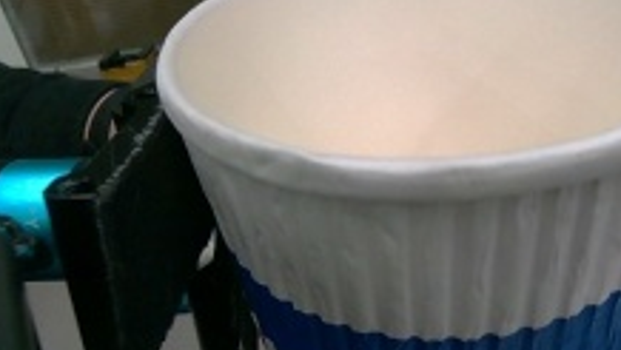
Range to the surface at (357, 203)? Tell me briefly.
Approximately 6.0 centimeters.
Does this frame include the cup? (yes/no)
yes
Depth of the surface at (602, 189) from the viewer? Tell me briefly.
Approximately 5.9 centimeters.
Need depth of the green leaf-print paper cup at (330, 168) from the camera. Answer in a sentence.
There isn't a green leaf-print paper cup in this view.
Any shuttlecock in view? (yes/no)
no
